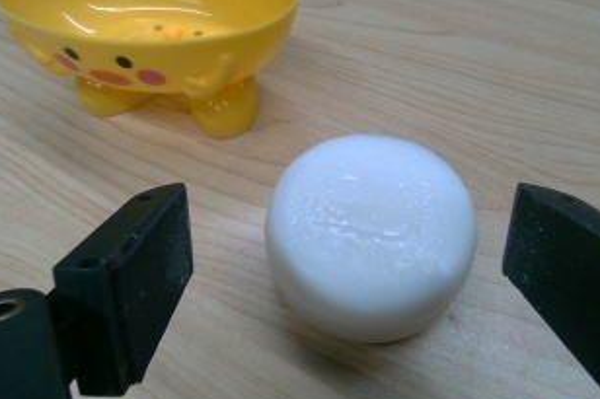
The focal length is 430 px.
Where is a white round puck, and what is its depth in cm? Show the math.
Pixel: (373, 234)
Edge pixels: (265, 238), (476, 238)
Apparent span = 476 - 265 = 211 px
Actual span ≈ 6.1 cm
Depth = focal length * actual span / apparent span = 430 * 6.1 / 211 = 12.4 cm
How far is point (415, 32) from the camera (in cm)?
22.8
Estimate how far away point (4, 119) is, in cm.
20.1
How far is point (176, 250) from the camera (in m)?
0.09
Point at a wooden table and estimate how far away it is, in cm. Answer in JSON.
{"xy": [583, 67], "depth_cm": 21.0}
